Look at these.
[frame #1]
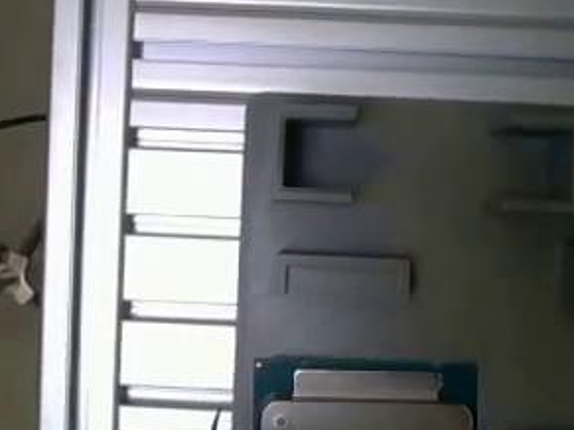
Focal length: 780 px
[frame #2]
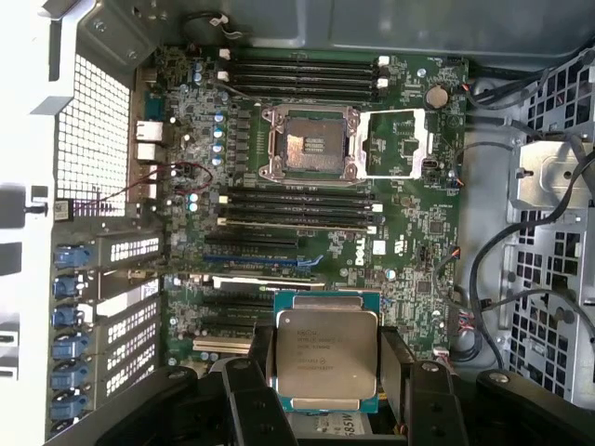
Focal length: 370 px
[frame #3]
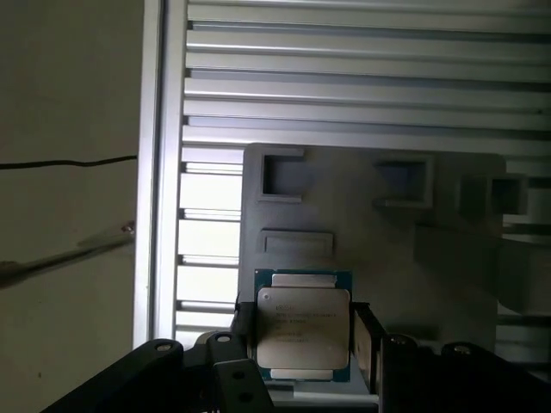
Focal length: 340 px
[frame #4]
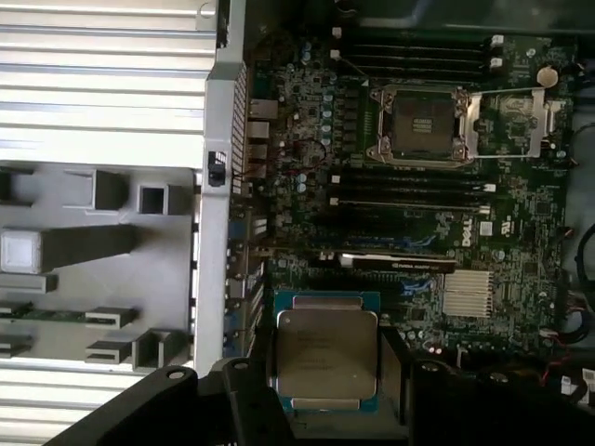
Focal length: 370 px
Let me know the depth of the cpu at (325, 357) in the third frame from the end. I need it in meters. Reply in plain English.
I'd estimate 0.157 m.
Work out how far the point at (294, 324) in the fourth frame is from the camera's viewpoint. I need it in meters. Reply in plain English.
Roughly 0.157 m from the viewpoint.
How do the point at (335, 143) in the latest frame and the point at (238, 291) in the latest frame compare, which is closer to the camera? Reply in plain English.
The point at (238, 291) in the latest frame is the nearer one.
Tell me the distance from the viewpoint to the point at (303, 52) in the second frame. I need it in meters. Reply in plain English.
The depth is 0.352 m.
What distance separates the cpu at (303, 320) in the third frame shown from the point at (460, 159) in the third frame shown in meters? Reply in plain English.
Looks like 0.209 m.
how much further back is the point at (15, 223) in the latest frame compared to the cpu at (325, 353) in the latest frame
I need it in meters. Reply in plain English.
by 0.225 m
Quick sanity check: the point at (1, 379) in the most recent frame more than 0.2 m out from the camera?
Yes
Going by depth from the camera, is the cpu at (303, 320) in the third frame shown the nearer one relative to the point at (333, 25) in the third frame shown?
Yes
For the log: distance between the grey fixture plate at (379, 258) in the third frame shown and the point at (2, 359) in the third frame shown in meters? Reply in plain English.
Just about 1.427 m.
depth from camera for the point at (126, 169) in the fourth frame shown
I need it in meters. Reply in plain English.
Estimated at 0.380 m.
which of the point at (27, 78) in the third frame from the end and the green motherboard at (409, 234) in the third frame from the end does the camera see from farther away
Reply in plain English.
The green motherboard at (409, 234) in the third frame from the end is further.
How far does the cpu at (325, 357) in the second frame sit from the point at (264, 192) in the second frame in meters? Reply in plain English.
I'd say 0.220 m.
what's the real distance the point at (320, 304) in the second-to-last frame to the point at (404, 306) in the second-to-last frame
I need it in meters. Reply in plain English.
Looks like 0.160 m.
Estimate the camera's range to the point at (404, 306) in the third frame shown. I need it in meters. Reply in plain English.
The camera is 0.283 m from the point at (404, 306) in the third frame shown.
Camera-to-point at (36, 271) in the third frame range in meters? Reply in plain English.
Approximately 1.135 m.
